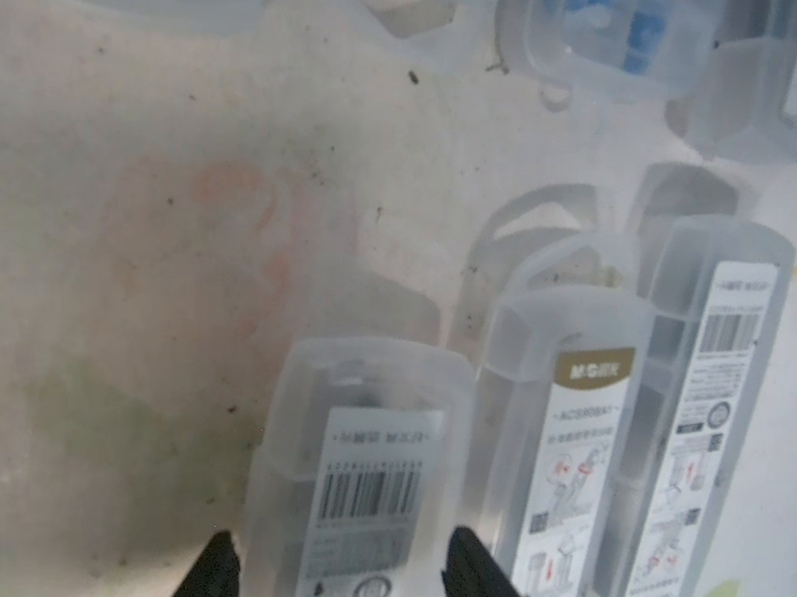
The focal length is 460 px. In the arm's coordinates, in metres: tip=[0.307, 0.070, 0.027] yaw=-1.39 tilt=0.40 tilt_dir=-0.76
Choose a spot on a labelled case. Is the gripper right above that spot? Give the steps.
Labelled case: pixel (359, 460)
Spot straight below the gripper: (333, 547)
Error right in the image ≈ 0.002 m
Error up in the image ≈ 0.023 m
Image right, in the arm's axes = (cos(yaw), sin(yaw)) = (cos(-1.39), sin(-1.39)) = (0.180, -0.984)
Image up, in the arm's axes = (-sin(yaw), cos(yaw)) = (0.984, 0.180)
Move = error right × image right + error up × image up = 0.002 × (0.180, -0.984) + 0.023 × (0.984, 0.180) = (0.023, 0.002) m
Goal = tip + move = (0.307, 0.070) + (0.023, 0.002) = (0.330, 0.072) m
Distance to move = √(0.023² + 0.002²) = 0.023 m
Lined up (within 0.02 m)? 0.023 ≥ 0.02, so no
